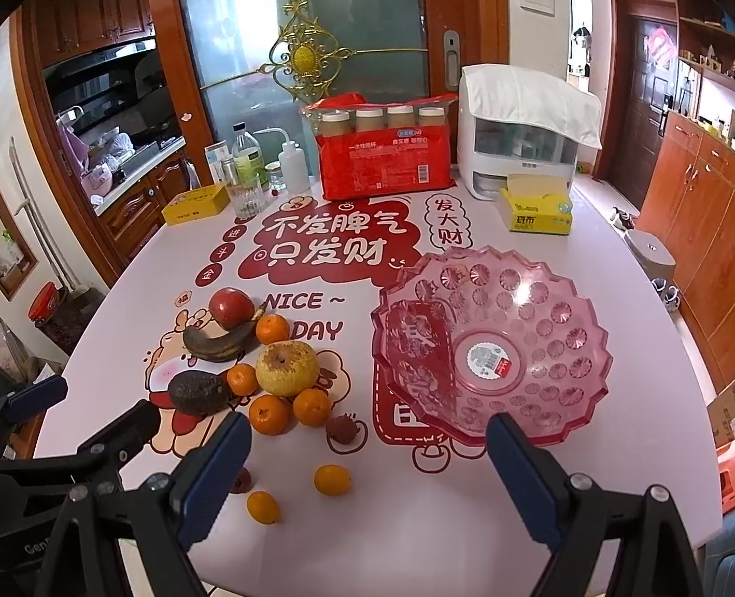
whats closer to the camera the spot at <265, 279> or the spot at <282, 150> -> The spot at <265, 279>.
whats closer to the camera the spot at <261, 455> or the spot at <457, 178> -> The spot at <261, 455>.
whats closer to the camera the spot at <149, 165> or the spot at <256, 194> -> The spot at <256, 194>.
